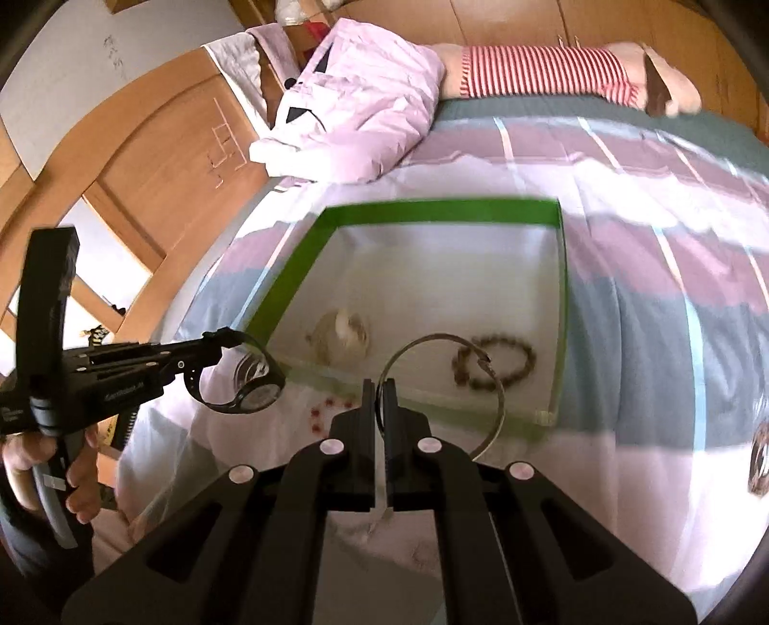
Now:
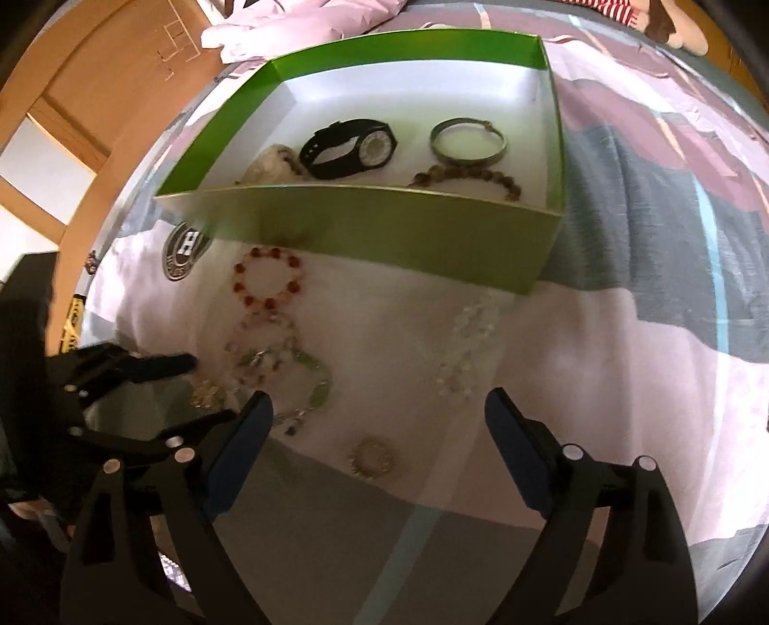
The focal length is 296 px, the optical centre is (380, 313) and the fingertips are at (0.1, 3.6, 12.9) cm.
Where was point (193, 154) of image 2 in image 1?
[267, 308]
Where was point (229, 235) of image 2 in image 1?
[300, 380]
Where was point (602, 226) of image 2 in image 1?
[599, 376]
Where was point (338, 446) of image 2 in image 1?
[402, 546]
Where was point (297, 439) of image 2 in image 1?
[371, 543]
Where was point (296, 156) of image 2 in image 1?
[360, 321]
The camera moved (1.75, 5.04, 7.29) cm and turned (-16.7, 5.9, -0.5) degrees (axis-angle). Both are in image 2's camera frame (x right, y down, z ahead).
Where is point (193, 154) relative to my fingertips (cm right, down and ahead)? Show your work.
Match in image 1: (267, 308)
Lens distortion: too large to triangulate
Depth: about 19.6 cm
Right of the camera: about -16.7 cm
Down from the camera: about -14.1 cm
From the fingertips = (right, down, depth) - fingertips = (-16.7, -14.1, 19.6) - (0.1, 3.6, 12.9) = (-16.8, -17.7, 6.7) cm
If I closed now, would that point be between the fingertips? no
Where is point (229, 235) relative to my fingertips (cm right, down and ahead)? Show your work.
Match in image 1: (300, 380)
Lens distortion: too large to triangulate
Depth: about 21.8 cm
Right of the camera: about -12.7 cm
Down from the camera: about -6.5 cm
From the fingertips = (right, down, depth) - fingertips = (-12.7, -6.5, 21.8) - (0.1, 3.6, 12.9) = (-12.8, -10.1, 8.9) cm
If I closed now, would that point be between the fingertips? no
